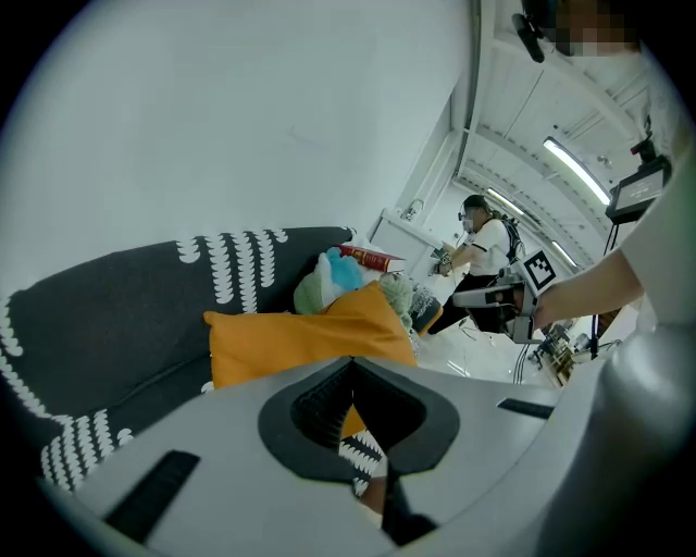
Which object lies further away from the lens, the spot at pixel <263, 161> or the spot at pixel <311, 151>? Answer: Farther: the spot at pixel <311, 151>
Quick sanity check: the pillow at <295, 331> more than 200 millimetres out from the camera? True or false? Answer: True.
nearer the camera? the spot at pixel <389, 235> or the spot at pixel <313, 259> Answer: It looks like the spot at pixel <313, 259> is nearer.
